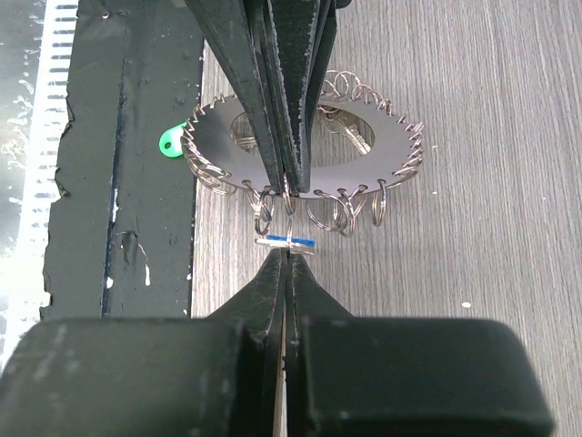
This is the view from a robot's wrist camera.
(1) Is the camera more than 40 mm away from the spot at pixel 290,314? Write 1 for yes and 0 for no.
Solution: 1
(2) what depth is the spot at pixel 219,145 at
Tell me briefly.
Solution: Around 188 mm.
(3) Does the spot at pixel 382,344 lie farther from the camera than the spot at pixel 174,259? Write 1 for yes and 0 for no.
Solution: 0
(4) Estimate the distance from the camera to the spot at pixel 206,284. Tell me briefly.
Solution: Estimated at 248 mm.
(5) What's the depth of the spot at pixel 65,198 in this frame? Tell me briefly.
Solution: 257 mm, roughly.
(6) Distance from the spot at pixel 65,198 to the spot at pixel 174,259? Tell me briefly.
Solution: The distance is about 93 mm.
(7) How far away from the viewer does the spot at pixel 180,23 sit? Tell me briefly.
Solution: Roughly 278 mm from the viewpoint.
